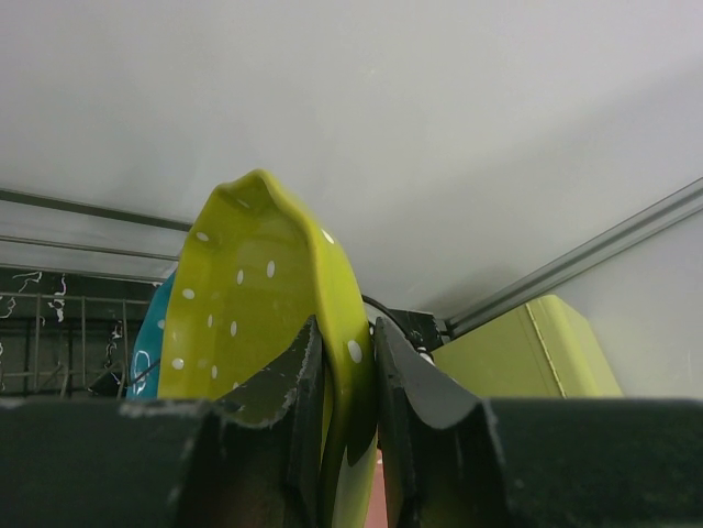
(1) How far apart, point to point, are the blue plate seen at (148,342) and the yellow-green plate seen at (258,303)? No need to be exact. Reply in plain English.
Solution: ~16 centimetres
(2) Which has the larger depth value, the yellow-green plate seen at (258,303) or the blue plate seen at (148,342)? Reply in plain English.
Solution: The blue plate is more distant.
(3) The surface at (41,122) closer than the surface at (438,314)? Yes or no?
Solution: yes
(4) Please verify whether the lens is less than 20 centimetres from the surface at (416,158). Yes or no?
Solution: no
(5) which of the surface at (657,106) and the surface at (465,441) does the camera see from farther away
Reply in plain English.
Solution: The surface at (657,106) is further away.
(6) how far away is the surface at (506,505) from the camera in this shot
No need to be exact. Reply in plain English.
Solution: 3 centimetres, roughly.
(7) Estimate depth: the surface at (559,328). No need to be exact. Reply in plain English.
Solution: About 49 centimetres from the camera.
